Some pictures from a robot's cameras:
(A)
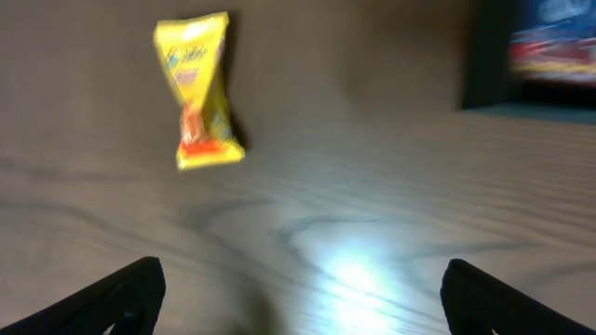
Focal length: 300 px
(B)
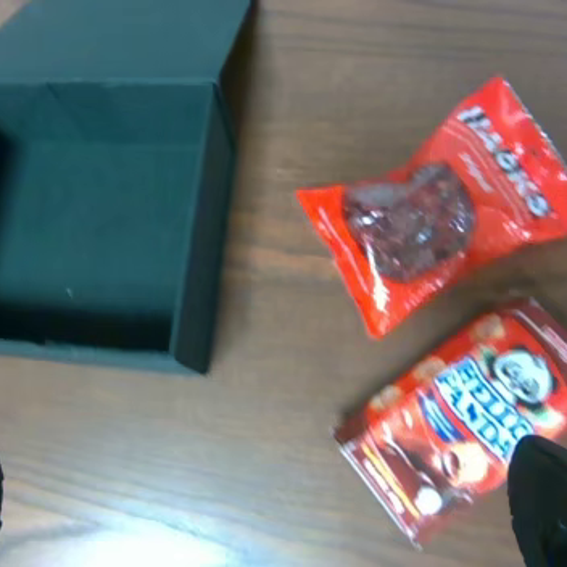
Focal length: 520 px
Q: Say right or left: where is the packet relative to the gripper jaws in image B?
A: Right
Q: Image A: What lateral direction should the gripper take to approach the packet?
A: Left
